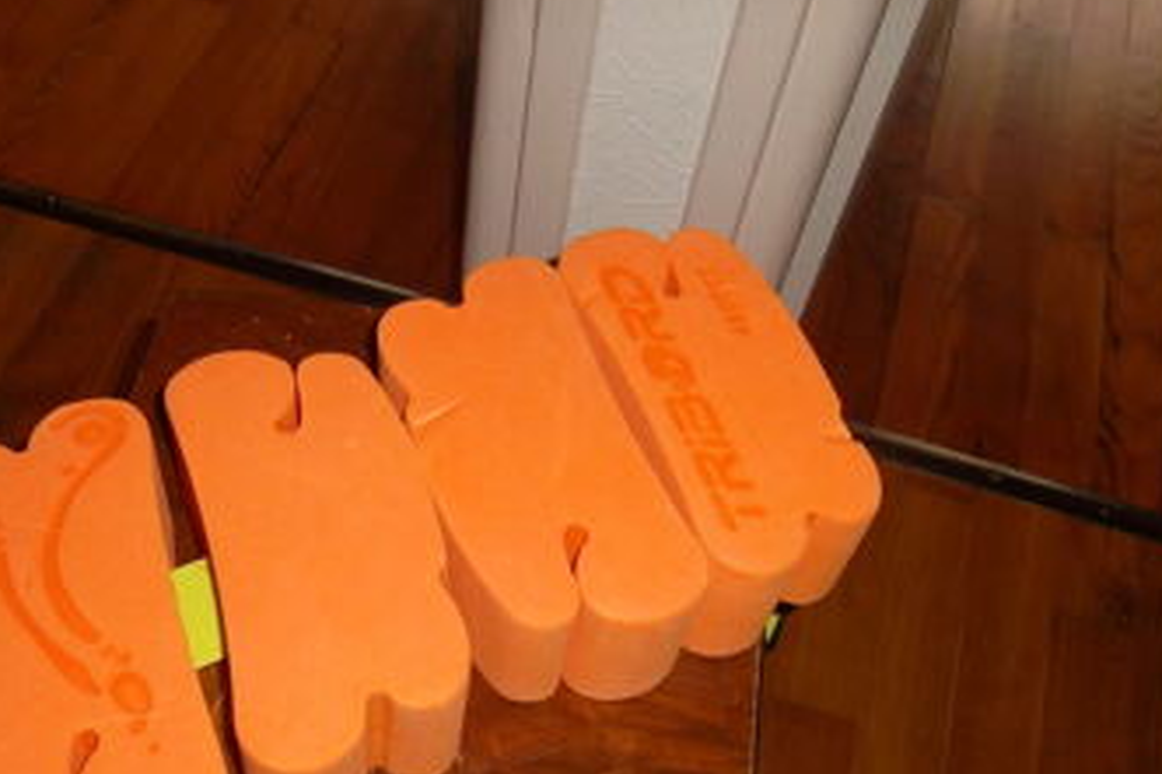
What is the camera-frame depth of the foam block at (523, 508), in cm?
59.9
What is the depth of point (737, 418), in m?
0.589
